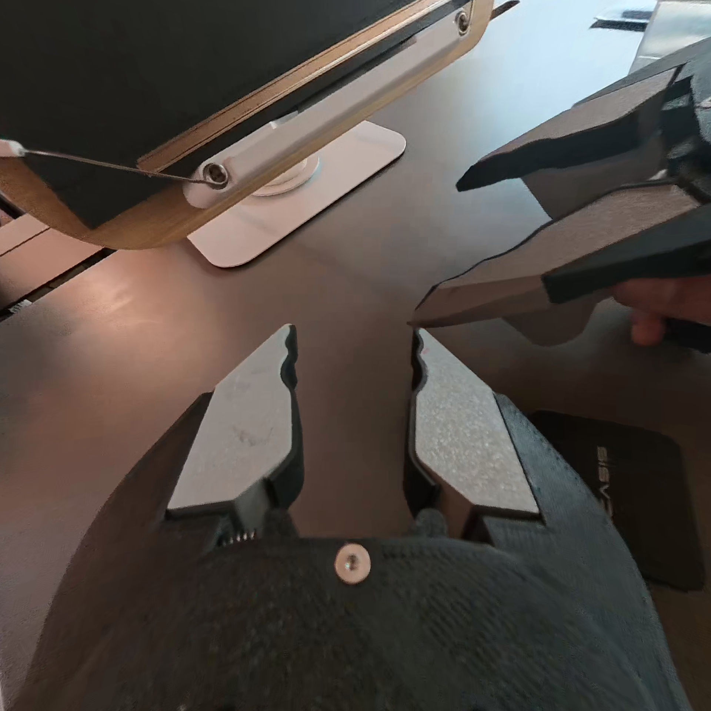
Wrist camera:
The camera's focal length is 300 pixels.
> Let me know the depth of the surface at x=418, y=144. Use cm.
Roughly 29.4cm from the viewpoint.
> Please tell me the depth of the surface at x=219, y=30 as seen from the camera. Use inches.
Looks like 5.5in.
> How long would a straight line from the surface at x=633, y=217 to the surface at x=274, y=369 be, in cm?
The distance is about 12.4cm.
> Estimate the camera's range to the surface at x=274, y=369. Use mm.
Depth: 101mm.
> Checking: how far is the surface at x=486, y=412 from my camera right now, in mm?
Roughly 84mm.
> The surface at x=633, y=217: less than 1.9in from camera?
no
